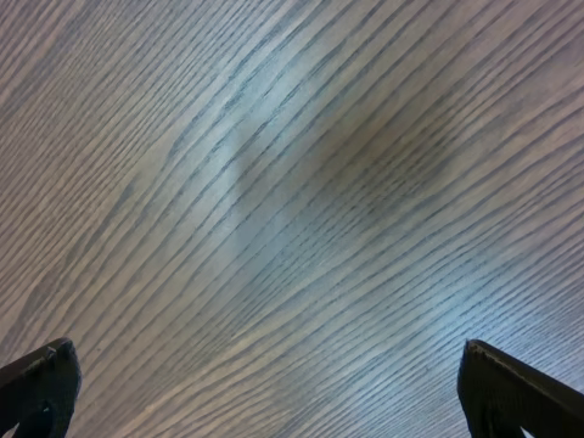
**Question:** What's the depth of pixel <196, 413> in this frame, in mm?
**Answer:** ~286 mm

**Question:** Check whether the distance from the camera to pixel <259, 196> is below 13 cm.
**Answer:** no

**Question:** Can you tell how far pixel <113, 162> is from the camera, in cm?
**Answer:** ~24.1 cm

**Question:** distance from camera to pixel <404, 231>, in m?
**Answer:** ~0.239 m

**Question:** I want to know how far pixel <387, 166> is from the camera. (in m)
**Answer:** ~0.230 m

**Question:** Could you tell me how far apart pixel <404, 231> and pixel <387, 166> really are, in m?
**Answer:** ~0.041 m

